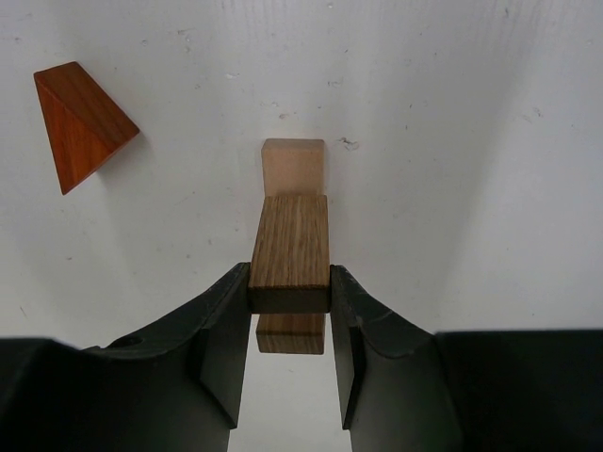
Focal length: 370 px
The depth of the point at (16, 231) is 237 mm.
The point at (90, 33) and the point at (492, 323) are 282 mm apart.
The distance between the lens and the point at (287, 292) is 131 mm.
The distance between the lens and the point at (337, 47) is 161 mm.
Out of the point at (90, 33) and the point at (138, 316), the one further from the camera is the point at (138, 316).
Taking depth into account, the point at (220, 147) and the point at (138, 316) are 158 mm apart.
